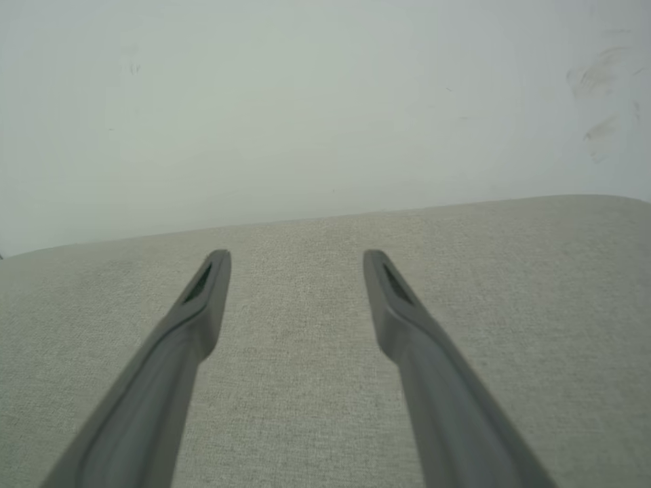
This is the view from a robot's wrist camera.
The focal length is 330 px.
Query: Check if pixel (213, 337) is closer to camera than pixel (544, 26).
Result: yes
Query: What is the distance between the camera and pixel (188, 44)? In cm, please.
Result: 52.5 cm
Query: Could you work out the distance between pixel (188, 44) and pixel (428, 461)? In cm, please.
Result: 64.6 cm
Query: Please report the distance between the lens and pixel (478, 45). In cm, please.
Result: 50.8 cm
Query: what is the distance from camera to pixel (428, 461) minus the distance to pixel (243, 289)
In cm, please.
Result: -28.7 cm
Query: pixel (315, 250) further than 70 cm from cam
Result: no
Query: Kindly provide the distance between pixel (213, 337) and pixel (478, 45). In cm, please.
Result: 59.2 cm
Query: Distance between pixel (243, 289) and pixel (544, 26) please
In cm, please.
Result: 56.4 cm
